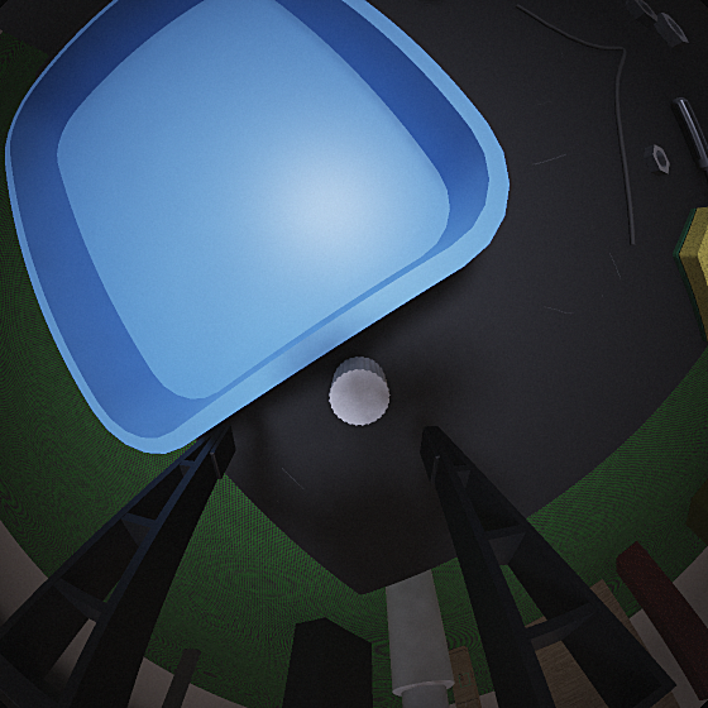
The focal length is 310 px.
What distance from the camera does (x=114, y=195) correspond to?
0.123m

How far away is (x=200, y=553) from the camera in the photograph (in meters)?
1.043

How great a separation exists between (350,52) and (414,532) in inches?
10.72

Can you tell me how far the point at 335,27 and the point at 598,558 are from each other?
7.100 ft

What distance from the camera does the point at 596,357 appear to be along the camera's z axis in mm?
144

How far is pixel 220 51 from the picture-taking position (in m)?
0.103

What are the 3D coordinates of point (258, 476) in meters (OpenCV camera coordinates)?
(-0.056, 0.071, 0.164)

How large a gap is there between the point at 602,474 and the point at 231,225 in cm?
147.3

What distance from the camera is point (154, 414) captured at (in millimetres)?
125

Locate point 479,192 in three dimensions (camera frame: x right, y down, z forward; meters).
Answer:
(0.043, -0.055, 0.089)

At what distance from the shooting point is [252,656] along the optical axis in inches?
53.34

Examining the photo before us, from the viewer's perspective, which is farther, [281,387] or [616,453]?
[616,453]

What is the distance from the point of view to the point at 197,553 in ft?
3.425

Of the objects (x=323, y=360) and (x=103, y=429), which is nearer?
(x=323, y=360)

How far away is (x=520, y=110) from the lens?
0.113 m

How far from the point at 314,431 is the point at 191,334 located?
8.1 cm

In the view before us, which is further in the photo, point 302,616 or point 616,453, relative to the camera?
point 302,616
